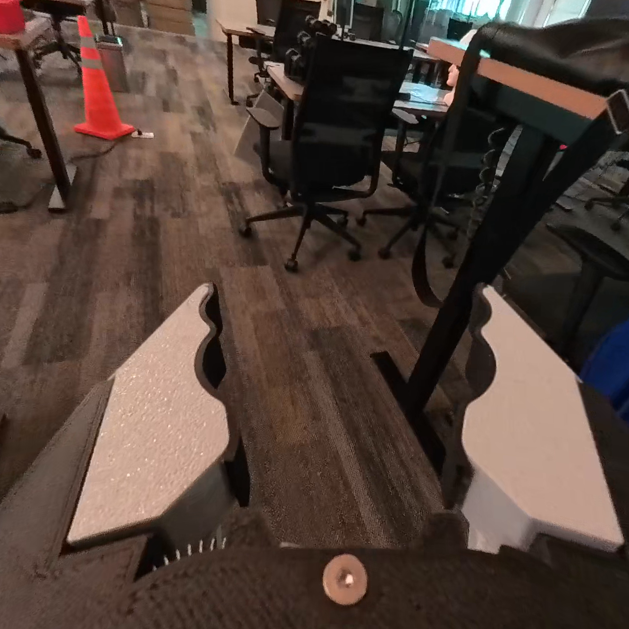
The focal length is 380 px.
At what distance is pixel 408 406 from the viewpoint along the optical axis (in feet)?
4.343

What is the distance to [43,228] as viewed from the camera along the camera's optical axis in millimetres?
1979

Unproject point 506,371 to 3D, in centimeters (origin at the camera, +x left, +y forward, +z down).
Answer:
(-4.6, 8.6, 1.3)

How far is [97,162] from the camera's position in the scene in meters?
2.620

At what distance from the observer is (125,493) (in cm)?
6.6

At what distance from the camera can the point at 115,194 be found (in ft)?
7.627

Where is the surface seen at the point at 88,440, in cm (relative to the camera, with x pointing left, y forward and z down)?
(4.2, 7.6, 2.4)

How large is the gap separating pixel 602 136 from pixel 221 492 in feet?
2.330

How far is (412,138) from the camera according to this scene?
8.040ft

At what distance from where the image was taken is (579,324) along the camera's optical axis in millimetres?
909

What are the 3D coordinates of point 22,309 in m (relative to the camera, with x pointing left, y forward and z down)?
(1.102, 1.560, -0.018)

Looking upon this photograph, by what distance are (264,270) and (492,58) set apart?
4.532 feet

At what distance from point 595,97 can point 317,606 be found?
0.741 m

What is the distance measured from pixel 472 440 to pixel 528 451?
10 millimetres

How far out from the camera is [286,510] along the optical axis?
1.090 m

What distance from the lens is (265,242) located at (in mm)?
2151

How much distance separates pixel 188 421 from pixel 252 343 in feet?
4.920
